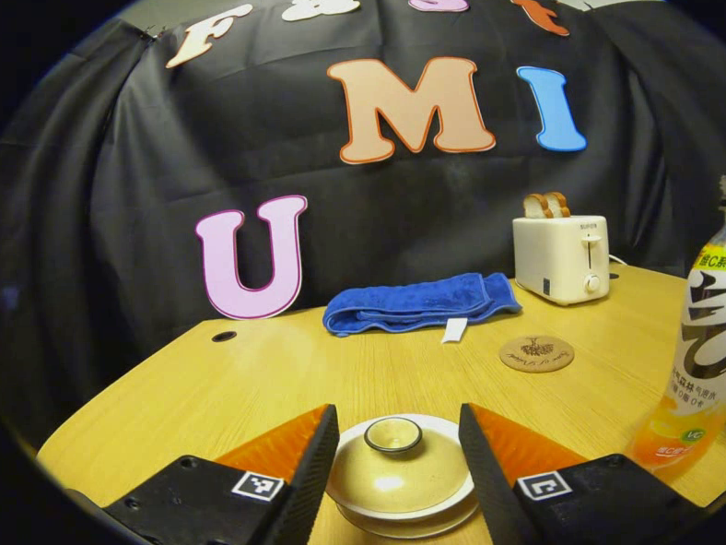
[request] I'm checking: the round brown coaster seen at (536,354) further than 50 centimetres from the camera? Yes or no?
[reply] No.
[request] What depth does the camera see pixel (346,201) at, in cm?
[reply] 58.2 centimetres.
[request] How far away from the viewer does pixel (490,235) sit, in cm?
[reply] 56.1 centimetres.
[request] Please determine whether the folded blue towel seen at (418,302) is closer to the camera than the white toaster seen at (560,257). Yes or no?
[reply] No.
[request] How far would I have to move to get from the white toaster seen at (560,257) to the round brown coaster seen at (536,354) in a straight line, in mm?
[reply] 194 millimetres.
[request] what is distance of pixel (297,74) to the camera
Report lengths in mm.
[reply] 503 millimetres.
